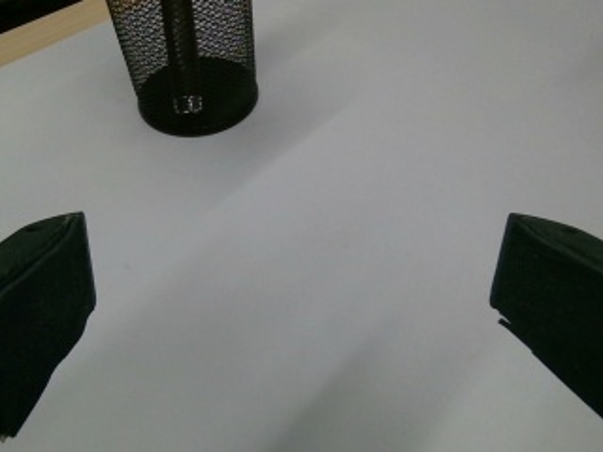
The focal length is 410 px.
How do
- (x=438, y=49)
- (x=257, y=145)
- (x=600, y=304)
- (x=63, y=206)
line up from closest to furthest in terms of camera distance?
(x=600, y=304) → (x=63, y=206) → (x=257, y=145) → (x=438, y=49)

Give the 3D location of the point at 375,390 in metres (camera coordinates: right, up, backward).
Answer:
(0.030, -0.068, -0.171)

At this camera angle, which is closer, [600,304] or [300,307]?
[600,304]

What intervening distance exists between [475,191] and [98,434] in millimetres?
221

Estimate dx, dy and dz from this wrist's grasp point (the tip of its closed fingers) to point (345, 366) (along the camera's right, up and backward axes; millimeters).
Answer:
(19, -58, -64)

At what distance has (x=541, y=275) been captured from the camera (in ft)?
0.27

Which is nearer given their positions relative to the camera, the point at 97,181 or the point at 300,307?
the point at 300,307

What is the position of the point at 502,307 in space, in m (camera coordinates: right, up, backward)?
(0.044, -0.018, -0.093)

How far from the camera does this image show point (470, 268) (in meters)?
0.21

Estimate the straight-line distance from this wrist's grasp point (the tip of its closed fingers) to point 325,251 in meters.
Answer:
0.10

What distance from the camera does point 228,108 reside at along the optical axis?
25.5cm

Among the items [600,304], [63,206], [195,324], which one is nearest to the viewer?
[600,304]

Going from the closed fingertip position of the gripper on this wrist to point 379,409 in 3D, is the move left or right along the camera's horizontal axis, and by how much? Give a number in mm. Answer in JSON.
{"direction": "right", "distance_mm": 31}

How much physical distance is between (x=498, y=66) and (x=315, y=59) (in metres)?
0.13

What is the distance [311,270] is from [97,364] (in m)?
0.11

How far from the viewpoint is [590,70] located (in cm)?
31.2

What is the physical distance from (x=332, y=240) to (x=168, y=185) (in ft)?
0.33

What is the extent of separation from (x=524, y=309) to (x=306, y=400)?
0.10 metres

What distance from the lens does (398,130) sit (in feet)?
0.87

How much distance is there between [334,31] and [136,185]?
0.21 meters

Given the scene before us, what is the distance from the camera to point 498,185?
0.24 metres

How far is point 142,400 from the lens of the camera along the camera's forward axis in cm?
16.2

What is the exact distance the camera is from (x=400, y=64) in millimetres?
311

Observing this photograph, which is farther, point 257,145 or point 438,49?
point 438,49

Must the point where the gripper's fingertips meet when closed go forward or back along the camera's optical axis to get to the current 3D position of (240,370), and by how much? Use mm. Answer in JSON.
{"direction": "forward", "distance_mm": 60}

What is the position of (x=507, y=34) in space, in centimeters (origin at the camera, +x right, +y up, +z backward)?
(16.3, 15.2, -33.9)

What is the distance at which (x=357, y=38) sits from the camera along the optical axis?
331 millimetres
